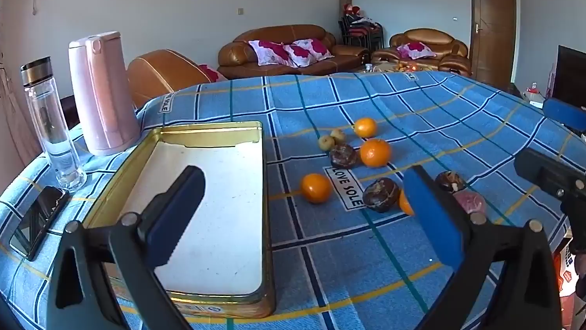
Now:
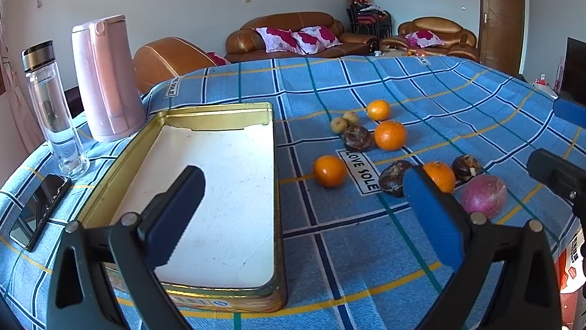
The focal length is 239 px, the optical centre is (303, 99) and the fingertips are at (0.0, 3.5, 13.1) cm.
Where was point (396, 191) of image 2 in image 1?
[379, 207]
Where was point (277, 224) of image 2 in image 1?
[266, 237]
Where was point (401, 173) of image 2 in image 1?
[384, 190]
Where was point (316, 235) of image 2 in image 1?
[303, 248]
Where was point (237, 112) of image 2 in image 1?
[228, 130]
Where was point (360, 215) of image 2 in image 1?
[345, 229]
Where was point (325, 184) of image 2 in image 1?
[311, 200]
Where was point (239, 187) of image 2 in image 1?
[230, 202]
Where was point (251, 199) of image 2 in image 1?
[242, 213]
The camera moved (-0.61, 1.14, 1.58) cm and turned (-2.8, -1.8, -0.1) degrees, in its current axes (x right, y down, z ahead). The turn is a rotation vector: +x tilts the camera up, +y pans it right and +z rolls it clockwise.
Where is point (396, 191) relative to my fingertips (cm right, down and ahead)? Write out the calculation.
Match in image 1: (379, 207)
Lens distortion: too large to triangulate
Depth by eye ≈ 21.8 cm
Right of the camera ≈ 9.5 cm
Down from the camera ≈ 9.3 cm
From the fingertips = (right, down, depth) - fingertips = (9.5, 9.3, 21.8) - (0.0, 3.5, 13.1) = (9.5, 5.8, 8.7) cm
Between the fingers? no
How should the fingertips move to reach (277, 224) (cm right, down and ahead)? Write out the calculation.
Match in image 1: (266, 237)
Lens distortion: too large to triangulate
Depth by eye ≈ 15.7 cm
Right of the camera ≈ -1.9 cm
Down from the camera ≈ 9.1 cm
From the fingertips = (right, down, depth) - fingertips = (-1.9, 9.1, 15.7) - (0.0, 3.5, 13.1) = (-1.9, 5.6, 2.6) cm
Between the fingers? no
